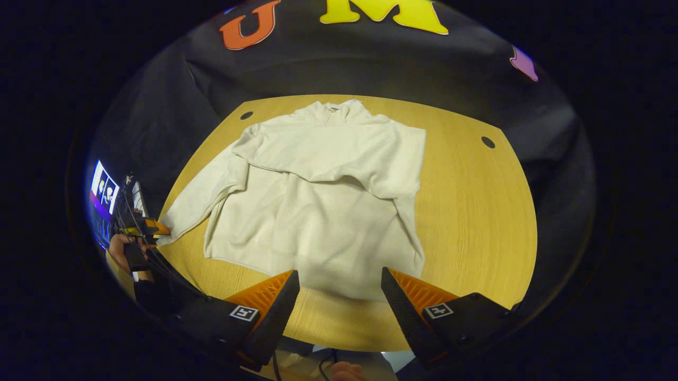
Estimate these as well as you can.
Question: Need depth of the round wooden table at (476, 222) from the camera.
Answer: Depth: 257mm.

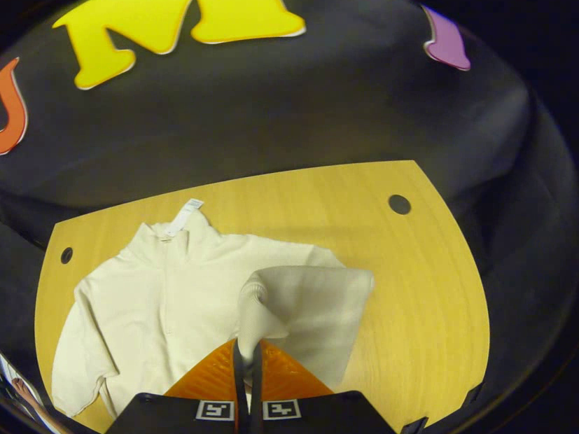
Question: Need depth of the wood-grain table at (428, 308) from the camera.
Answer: Depth: 324mm.

